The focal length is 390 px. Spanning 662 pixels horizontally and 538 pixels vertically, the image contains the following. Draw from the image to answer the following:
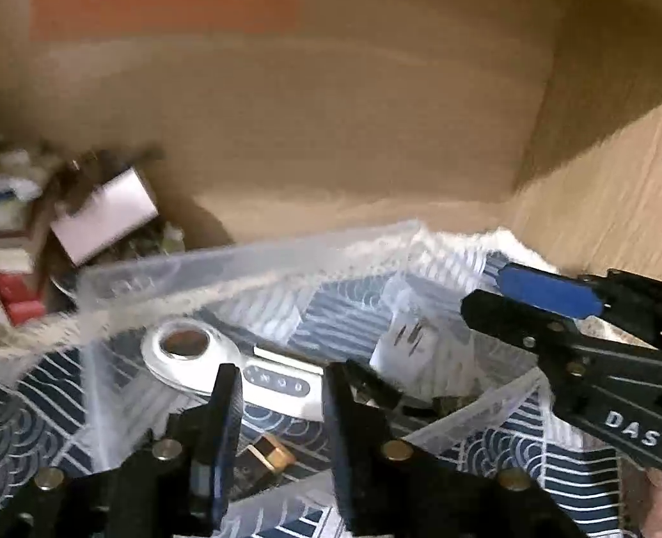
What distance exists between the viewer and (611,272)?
18.9 cm

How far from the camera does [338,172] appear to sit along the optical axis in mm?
371

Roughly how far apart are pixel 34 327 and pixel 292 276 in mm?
202

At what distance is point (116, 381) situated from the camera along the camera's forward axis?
0.223 metres

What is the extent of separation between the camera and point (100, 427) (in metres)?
0.130

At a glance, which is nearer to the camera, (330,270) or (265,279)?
(265,279)

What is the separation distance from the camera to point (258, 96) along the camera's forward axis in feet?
0.966

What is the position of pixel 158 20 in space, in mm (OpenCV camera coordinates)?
(-119, -183, 223)

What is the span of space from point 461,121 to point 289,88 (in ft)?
0.637

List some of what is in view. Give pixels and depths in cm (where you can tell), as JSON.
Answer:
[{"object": "clear plastic bin", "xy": [221, 267]}, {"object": "large cardboard box", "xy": [317, 87], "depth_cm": 30.9}]

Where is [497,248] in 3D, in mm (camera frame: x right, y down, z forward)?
(204, -25, 447)

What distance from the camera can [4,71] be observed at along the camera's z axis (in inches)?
7.33

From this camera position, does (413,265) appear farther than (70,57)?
Yes

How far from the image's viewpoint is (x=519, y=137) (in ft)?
1.403

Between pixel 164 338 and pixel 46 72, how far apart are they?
0.714 ft

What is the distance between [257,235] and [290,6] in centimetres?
21.7

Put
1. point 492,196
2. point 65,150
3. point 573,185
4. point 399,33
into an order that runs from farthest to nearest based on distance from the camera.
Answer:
point 492,196 > point 573,185 > point 399,33 > point 65,150

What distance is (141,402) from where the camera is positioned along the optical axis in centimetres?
21.8
